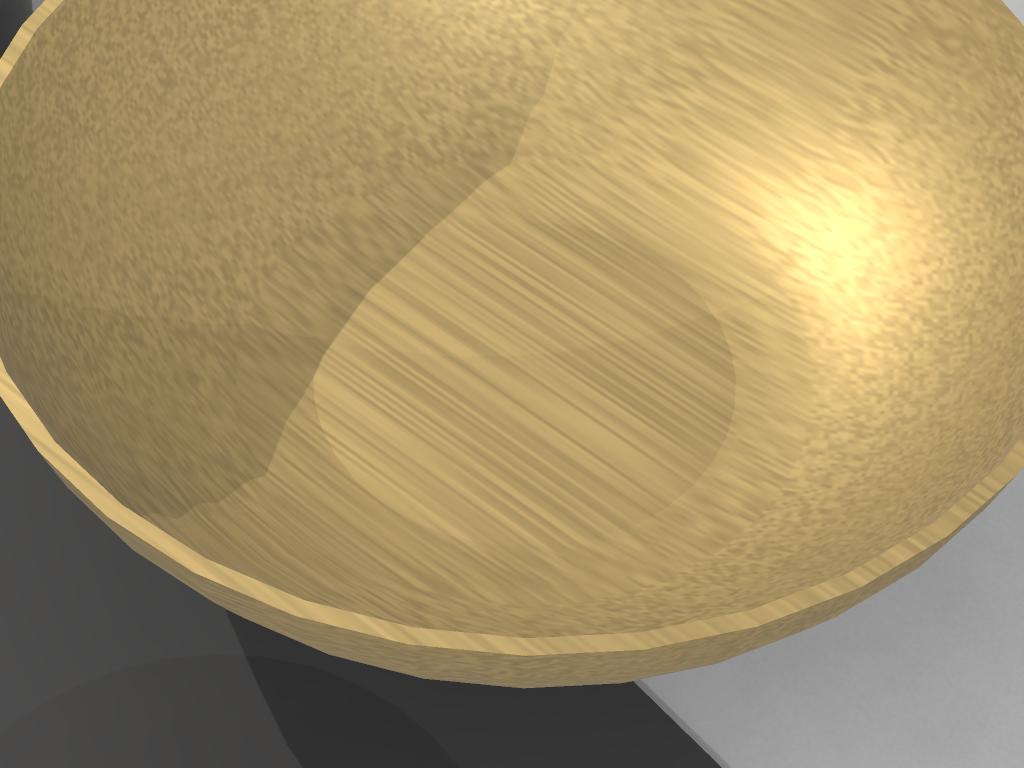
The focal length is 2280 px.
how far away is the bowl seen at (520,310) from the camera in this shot about 444 mm
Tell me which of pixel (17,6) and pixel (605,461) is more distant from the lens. pixel (17,6)
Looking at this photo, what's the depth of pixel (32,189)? about 408 mm
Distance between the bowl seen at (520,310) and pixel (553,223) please about 24 mm
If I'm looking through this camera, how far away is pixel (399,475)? about 417 mm
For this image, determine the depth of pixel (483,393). about 430 mm
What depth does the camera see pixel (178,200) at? about 438 mm
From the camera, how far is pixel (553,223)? about 459 mm
